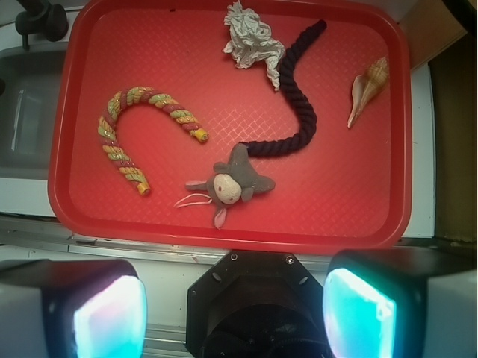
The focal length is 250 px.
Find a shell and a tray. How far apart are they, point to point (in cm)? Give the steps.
Shell: at (366, 90), depth: about 27.0 cm
Tray: at (358, 201), depth: about 28.2 cm
Offset across the image: about 12.6 cm
Depth offset = 28.2 - 27.0 = 1.2 cm
Straight-line distance = sqrt(offset across the image^2 + depth offset^2) = sqrt(12.6^2 + 1.2^2) = 12.7 cm
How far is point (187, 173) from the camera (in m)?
0.28
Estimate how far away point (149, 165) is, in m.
0.28
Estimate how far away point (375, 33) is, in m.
0.29
